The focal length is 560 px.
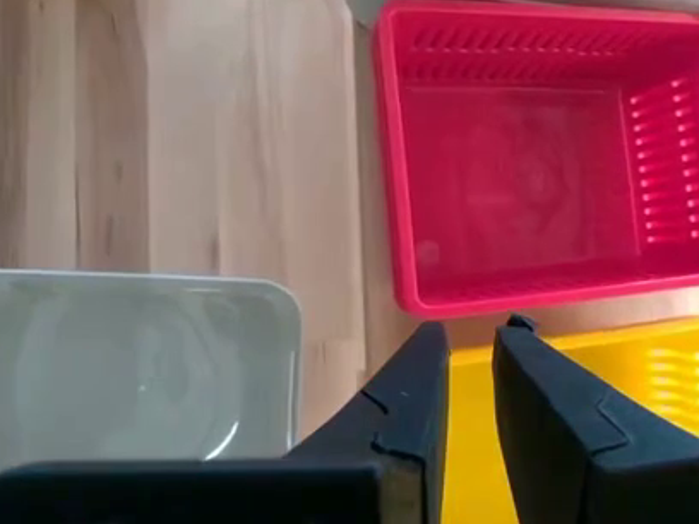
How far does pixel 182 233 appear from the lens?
39.0 centimetres

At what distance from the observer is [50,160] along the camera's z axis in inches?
14.91

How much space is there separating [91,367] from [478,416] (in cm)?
25.2

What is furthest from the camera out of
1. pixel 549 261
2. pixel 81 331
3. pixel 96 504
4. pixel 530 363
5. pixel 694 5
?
pixel 81 331

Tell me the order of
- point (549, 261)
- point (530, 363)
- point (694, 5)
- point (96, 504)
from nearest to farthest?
point (96, 504), point (530, 363), point (694, 5), point (549, 261)

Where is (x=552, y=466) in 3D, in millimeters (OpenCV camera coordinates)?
(27, 27, 71)

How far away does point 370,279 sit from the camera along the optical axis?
1.349 feet

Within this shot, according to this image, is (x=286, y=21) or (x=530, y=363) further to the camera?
(x=286, y=21)

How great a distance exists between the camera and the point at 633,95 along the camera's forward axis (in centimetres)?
28.1

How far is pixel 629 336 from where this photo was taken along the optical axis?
0.224 m

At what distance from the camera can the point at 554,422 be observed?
6.9cm

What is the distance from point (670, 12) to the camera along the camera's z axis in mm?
221

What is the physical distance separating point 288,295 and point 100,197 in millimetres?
137

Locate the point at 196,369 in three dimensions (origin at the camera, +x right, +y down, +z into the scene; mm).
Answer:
(-100, 71, 387)

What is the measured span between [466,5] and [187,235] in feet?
0.826

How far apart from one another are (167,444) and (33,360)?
9.7 centimetres

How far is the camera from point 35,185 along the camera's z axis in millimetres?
377

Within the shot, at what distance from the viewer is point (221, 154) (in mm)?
397

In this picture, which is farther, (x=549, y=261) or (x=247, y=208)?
(x=247, y=208)

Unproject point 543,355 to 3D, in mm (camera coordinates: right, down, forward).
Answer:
(31, 15, 86)

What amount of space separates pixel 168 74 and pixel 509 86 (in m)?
0.237

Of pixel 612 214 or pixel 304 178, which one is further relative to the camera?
pixel 304 178

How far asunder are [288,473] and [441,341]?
6.1cm
